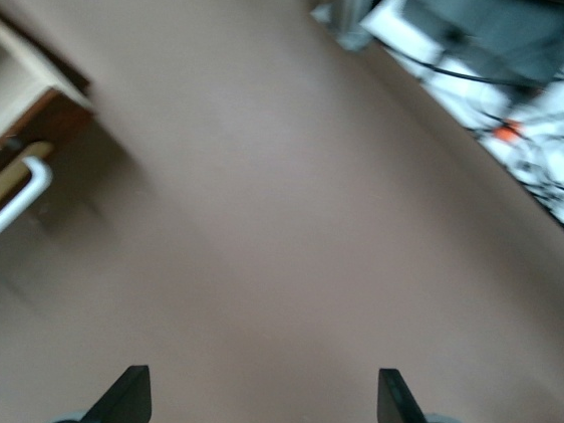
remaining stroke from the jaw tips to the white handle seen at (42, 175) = 27 centimetres
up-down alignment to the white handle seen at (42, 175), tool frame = Up 10 centimetres
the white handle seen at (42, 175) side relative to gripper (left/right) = Left
